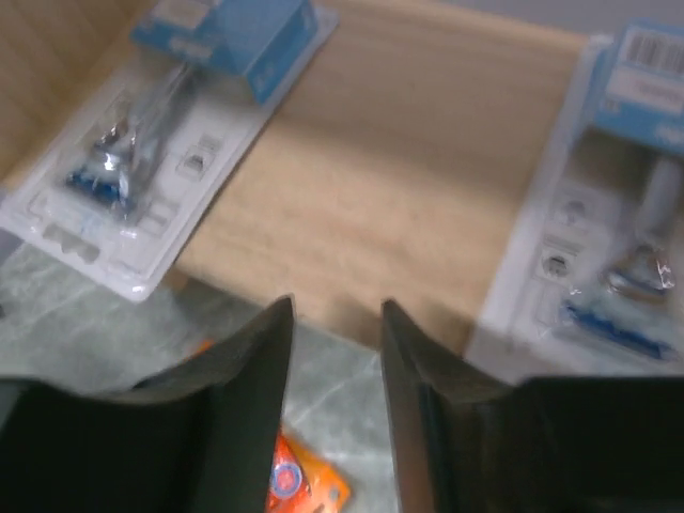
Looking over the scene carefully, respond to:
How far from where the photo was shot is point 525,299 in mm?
174

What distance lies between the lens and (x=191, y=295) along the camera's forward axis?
425mm

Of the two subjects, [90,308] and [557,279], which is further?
[90,308]

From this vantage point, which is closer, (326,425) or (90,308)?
(326,425)

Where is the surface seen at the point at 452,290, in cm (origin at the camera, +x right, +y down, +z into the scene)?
(4.4, 1.6, 18.2)

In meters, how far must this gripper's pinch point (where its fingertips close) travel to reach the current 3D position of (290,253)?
0.056

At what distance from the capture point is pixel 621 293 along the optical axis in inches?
6.39

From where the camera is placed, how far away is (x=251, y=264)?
0.646ft

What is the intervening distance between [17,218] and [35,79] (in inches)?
3.04

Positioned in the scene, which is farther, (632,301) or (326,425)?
(326,425)

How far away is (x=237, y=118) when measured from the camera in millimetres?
226

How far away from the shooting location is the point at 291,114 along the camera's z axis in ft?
0.741

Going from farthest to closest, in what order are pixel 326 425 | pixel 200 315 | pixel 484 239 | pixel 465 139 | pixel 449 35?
1. pixel 200 315
2. pixel 326 425
3. pixel 449 35
4. pixel 465 139
5. pixel 484 239

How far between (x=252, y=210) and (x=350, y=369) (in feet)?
0.731

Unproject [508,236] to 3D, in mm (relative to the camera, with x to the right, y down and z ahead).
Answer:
(71, -8, 188)

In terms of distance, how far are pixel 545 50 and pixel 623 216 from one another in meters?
0.104

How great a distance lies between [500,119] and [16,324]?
1.633 ft

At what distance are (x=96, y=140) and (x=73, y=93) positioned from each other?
0.045m

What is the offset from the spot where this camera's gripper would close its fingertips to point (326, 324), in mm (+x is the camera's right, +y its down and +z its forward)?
(-5, 12, 35)

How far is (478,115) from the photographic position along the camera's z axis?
21.4cm

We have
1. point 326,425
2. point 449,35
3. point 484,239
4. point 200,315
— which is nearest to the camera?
point 484,239

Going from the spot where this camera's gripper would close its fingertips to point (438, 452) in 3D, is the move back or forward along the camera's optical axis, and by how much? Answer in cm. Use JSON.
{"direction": "back", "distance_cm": 9.4}

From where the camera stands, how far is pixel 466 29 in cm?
23.6

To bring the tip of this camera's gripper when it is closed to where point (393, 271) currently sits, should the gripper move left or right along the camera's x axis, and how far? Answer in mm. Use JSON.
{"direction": "right", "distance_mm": 25}

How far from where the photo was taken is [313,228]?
20.0cm

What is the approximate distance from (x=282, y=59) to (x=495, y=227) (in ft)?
0.468

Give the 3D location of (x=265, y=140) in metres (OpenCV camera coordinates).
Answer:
(-0.044, -0.060, 0.221)
